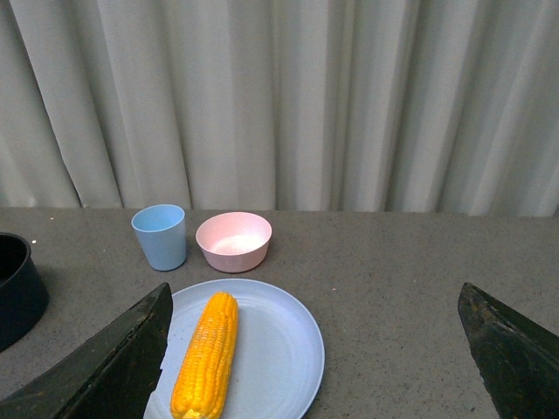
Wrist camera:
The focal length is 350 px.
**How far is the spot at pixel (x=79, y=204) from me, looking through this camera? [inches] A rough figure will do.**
28 in.

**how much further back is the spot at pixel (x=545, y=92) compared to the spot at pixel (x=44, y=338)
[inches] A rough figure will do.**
6 in.

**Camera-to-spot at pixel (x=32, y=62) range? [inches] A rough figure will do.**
22 in.

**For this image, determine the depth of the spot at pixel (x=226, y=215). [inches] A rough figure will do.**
23 in.

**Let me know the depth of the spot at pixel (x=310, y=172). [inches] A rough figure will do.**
26 in.

